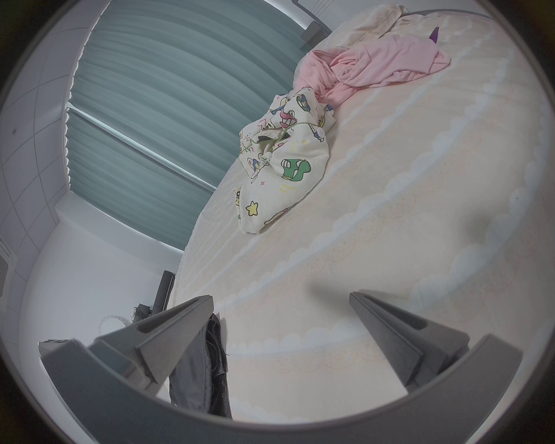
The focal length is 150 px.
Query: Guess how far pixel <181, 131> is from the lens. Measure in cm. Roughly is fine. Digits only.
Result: 117
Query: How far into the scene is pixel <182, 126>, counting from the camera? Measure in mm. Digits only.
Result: 1140
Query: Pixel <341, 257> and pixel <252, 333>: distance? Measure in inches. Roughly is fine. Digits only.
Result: 5
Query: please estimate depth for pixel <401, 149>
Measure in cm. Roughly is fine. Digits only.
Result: 10
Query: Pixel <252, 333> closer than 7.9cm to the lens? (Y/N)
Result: N
